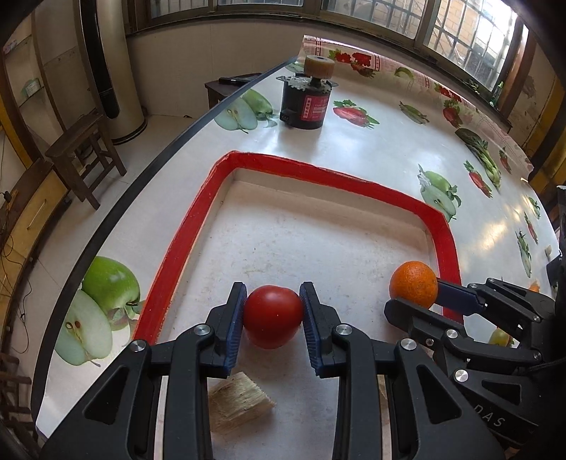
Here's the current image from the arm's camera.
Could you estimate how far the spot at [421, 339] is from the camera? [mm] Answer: 88 mm
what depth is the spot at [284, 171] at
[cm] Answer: 17.1 cm
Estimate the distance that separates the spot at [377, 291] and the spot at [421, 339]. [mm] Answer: 57 mm
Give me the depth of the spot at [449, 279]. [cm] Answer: 13.3 cm
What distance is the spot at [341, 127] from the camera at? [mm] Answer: 260 mm
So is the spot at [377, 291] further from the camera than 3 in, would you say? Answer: yes
